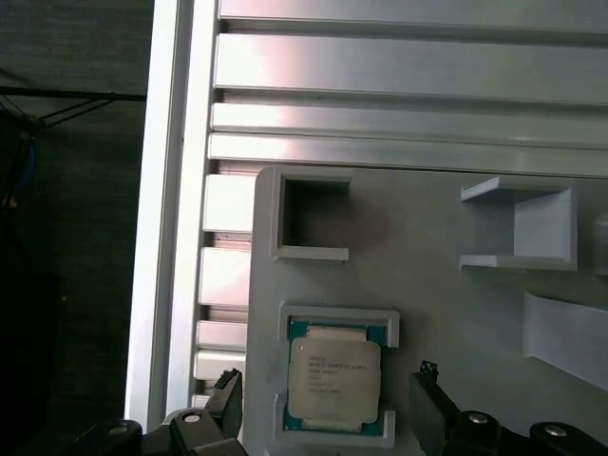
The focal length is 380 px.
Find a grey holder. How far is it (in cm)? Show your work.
Position in the image: (524, 216)
Opposite edges: (475, 223), (576, 223)
Size in the image = 576 - 475 = 101 px
Real size ≈ 4.7 cm
Distance = focal length · real size / size in the image = 380 · 4.7 / 101 = 17.7 cm
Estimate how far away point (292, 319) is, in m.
0.18
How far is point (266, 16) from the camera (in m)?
0.21
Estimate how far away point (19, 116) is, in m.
0.93
